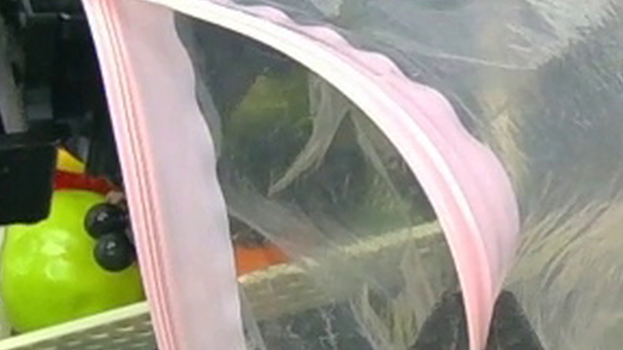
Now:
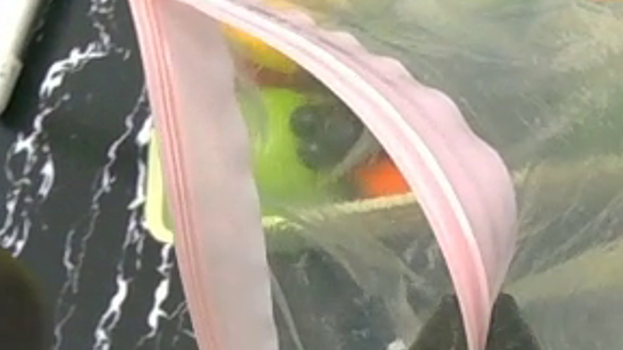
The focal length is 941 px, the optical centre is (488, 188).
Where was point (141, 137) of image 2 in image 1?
out of view
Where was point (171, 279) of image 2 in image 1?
out of view
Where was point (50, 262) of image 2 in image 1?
out of view
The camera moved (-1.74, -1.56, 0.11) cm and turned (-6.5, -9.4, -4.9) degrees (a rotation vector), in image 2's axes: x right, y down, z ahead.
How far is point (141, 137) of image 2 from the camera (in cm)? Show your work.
Same point in image 1: out of view, so can't triangulate
Estimated depth ≈ 61.3 cm
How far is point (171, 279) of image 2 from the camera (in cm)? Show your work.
Same point in image 1: out of view, so can't triangulate
Estimated depth ≈ 57.3 cm
